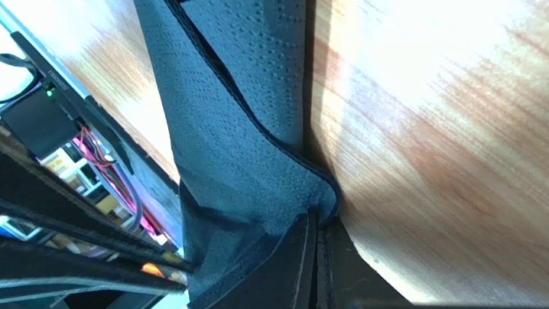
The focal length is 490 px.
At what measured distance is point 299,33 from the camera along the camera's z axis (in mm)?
89

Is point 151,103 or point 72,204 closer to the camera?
point 72,204

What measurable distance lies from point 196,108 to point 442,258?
7.2 centimetres

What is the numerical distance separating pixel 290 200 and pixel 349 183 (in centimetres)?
2.3

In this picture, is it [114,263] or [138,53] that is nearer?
[114,263]

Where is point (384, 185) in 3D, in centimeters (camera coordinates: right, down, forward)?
(2.4, 0.7, 10.7)

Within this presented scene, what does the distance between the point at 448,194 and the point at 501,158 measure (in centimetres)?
1.9

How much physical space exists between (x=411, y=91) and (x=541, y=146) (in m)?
0.022

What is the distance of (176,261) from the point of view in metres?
0.182

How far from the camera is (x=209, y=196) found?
17.4 centimetres

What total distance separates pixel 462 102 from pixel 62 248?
145mm

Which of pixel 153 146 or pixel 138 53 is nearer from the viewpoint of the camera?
pixel 138 53

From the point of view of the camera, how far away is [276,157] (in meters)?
0.125

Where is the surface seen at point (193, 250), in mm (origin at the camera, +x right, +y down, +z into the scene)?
(-31, 37, 193)

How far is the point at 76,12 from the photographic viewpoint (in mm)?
252

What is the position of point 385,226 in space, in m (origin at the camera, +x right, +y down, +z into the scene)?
(0.028, 0.018, 0.121)

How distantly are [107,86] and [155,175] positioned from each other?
0.128 meters

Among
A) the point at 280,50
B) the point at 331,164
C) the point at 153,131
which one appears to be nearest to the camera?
the point at 280,50

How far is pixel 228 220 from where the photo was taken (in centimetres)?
17.7

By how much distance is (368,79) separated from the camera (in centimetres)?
8.5

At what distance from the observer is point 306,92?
0.353 feet

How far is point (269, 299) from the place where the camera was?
0.084m

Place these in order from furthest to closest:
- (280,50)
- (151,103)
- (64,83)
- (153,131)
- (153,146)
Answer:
1. (64,83)
2. (153,146)
3. (153,131)
4. (151,103)
5. (280,50)
